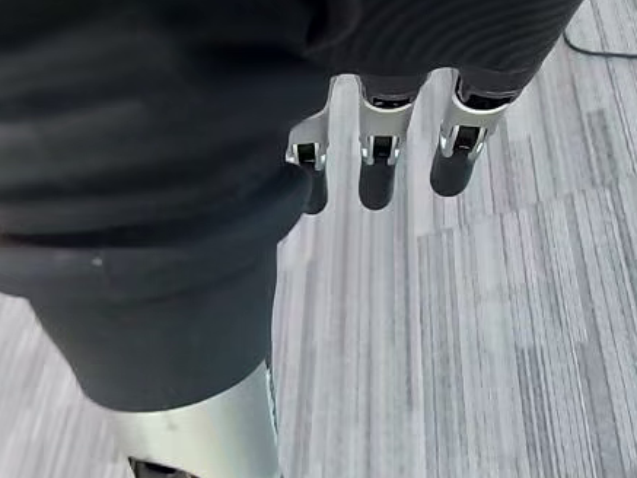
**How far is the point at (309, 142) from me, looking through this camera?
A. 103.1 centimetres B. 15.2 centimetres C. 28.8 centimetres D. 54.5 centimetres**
B

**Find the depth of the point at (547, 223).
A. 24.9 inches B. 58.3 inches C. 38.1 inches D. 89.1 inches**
A

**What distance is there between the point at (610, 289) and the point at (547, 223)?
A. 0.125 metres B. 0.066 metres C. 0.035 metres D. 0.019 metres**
A

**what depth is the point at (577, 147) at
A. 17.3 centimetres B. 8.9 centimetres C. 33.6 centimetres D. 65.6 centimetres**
D

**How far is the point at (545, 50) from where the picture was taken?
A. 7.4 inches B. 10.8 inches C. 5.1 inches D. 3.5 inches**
D

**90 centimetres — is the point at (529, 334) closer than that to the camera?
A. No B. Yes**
B

